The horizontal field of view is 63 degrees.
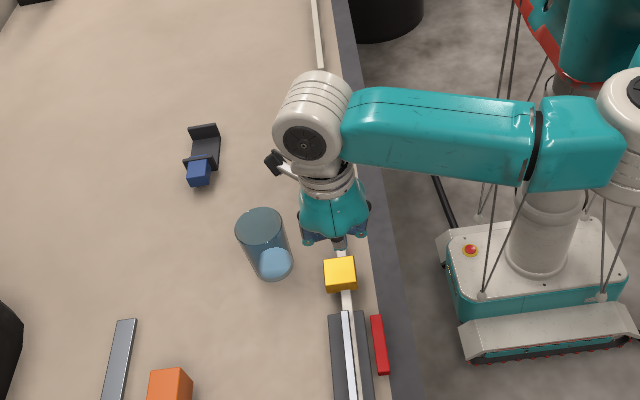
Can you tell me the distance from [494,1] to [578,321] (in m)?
1.991

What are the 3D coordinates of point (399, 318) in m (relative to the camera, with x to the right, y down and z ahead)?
(0.107, 0.160, 0.707)

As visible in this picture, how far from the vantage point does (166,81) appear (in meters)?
1.168

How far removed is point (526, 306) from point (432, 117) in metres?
1.245

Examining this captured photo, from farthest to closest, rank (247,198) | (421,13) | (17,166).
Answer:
(421,13) > (17,166) > (247,198)

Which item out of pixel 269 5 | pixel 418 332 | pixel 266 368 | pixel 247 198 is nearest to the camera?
pixel 266 368

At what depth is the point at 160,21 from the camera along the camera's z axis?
4.434 ft

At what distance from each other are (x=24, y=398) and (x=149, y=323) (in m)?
0.187

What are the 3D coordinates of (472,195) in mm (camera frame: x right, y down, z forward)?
(589, -17, 2027)

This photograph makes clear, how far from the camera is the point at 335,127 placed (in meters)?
0.463

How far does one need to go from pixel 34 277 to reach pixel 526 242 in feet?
3.774

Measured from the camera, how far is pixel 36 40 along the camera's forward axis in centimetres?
139.4

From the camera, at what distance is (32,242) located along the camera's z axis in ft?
2.987

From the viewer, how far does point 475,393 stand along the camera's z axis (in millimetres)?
1548

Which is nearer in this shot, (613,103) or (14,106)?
(613,103)

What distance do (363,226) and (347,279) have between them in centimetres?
12.9

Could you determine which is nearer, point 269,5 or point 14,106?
point 14,106

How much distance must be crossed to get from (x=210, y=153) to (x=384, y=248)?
0.389 m

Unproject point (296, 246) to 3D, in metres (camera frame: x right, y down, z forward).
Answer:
(-0.036, 0.072, 0.813)

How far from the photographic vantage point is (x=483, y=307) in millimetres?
1508

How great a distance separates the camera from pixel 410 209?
6.665ft

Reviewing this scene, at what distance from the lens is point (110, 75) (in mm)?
1221

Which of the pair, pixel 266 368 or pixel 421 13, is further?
pixel 421 13
